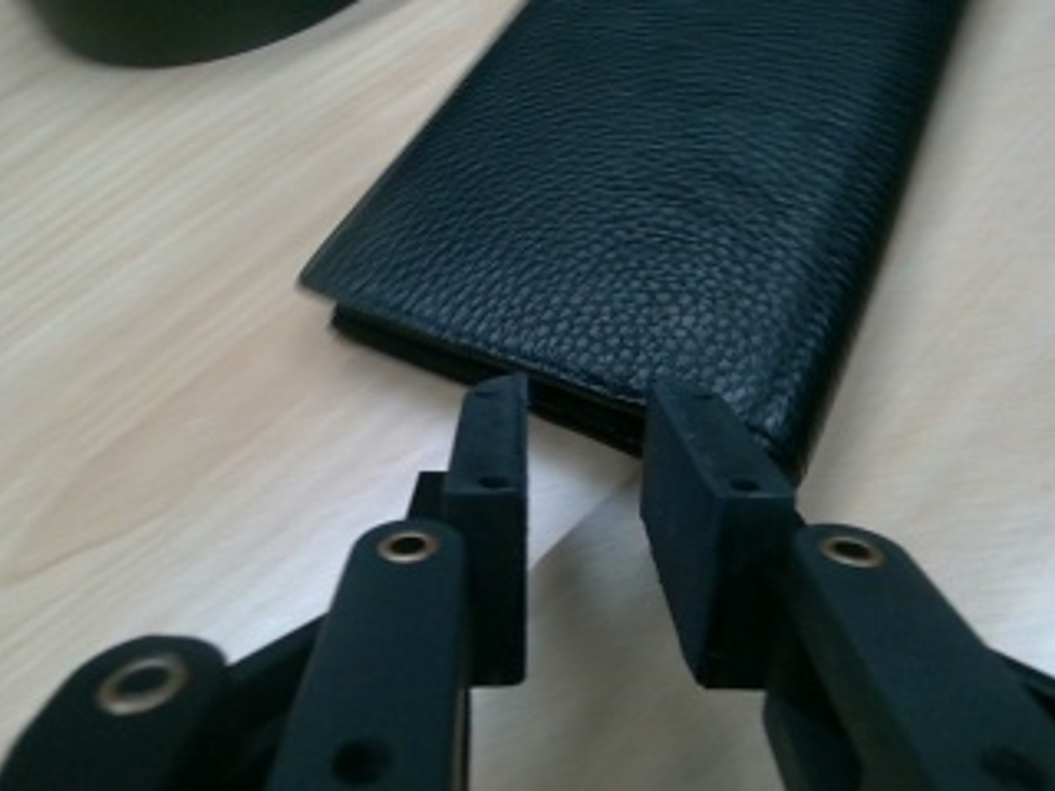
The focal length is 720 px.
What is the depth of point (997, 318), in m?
0.127
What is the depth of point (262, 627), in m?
0.120
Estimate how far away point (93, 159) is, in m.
0.197
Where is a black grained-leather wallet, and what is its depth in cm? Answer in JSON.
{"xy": [618, 232], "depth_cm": 13.8}
